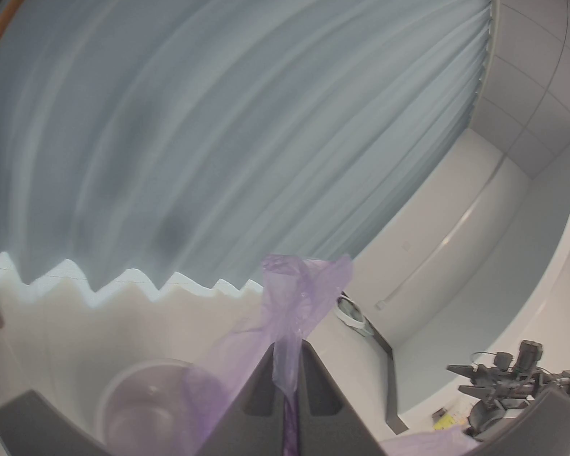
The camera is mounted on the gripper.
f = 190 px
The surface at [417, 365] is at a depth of 97.9 cm.
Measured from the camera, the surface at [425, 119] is 87.7 cm away.
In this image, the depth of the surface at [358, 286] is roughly 192.7 cm.
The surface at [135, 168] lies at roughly 28.7 cm from the camera.
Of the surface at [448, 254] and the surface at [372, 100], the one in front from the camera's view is the surface at [372, 100].
